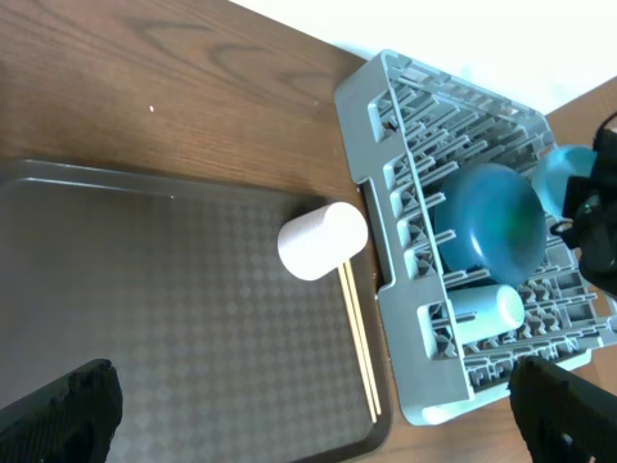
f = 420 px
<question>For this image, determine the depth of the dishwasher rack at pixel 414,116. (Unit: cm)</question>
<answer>Maybe 64.5 centimeters.</answer>
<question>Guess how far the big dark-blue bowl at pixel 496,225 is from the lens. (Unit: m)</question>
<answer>Its depth is about 0.564 meters.</answer>
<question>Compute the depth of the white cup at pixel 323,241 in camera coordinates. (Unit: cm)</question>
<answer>Depth: 43.2 centimeters.</answer>
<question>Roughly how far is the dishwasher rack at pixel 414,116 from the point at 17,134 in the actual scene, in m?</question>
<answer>Close to 0.512 meters.</answer>
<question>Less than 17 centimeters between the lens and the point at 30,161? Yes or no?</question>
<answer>no</answer>
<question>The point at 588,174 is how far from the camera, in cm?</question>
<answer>The camera is 58.8 centimeters from the point at 588,174.</answer>
